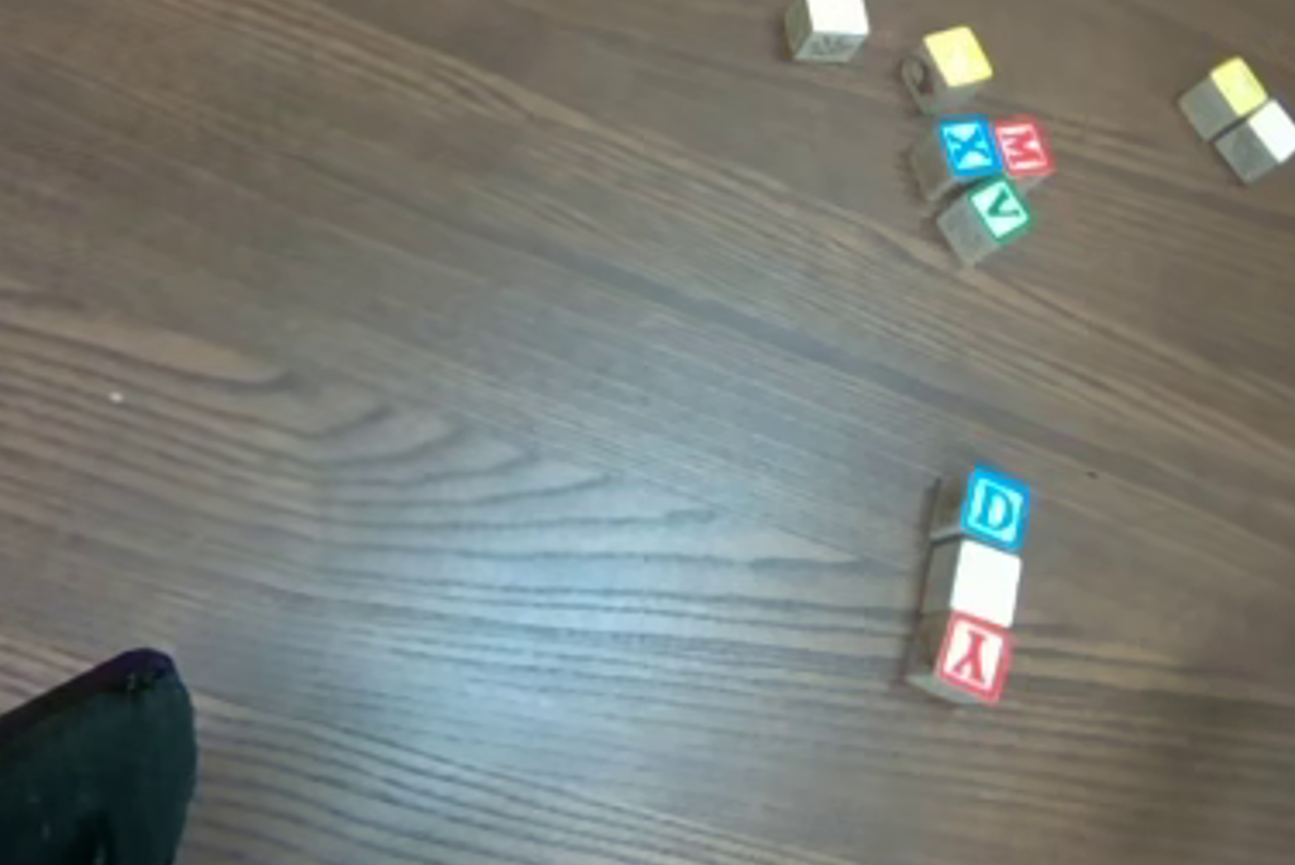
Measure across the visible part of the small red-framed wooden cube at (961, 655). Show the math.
True span ≈ 3.5 cm
Edges: (950, 700), (971, 617)
Apparent span = √((971 - 950)² + (700 - 617)²) = 86 px
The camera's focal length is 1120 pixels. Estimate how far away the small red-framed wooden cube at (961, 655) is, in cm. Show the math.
Depth = focal length · true span / apparent span = 1120 · 3.5 / 86 = 45.6 cm
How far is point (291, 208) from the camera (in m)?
0.459
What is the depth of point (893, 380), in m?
0.529
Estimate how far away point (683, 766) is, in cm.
44.1
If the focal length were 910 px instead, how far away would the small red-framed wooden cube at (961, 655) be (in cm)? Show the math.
Depth = focal length · true span / apparent span = 910 · 3.5 / 86 = 37.0 cm
